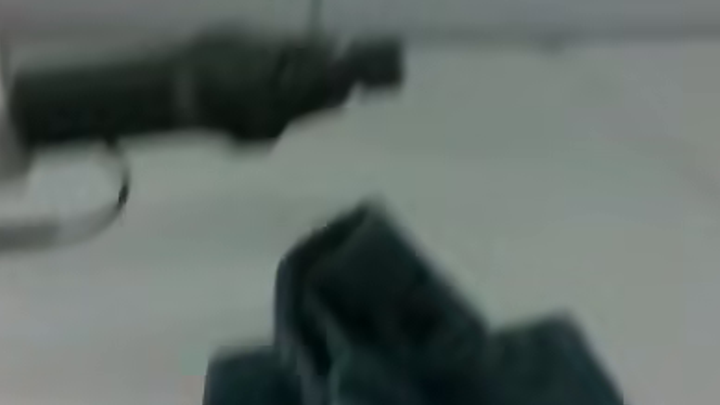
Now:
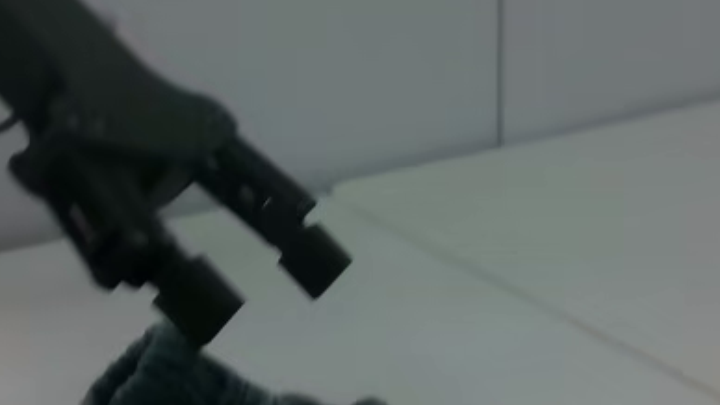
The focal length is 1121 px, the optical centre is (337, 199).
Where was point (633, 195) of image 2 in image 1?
out of view
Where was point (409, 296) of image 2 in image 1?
[624, 190]
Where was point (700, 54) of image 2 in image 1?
out of view
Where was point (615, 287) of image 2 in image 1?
out of view
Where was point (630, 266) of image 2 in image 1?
out of view
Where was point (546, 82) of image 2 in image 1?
out of view
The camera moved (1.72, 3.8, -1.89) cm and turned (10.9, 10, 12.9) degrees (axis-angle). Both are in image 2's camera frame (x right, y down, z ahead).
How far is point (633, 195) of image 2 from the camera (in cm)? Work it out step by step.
Match in image 1: out of view, so can't triangulate
Estimated depth ≈ 88.4 cm
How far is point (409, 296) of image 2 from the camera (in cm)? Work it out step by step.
Match in image 1: (624, 190)
Lens distortion: small
With the camera's turn undone = (624, 190) rotated by (-10.9, -10, -12.9) degrees = (440, 360)
Shift in y = 360 - 296 = 64 px
Pixels from centre = 360 - 199 = 161 px
Depth = (focal length * move down - pixels from centre * move ahead) / shift = (1121 * 3.8 - 161 * (-1.89)) / 64 = (4259.8 - (-304.29)) / 64 = 4564.09 / 64 = 71.3 cm
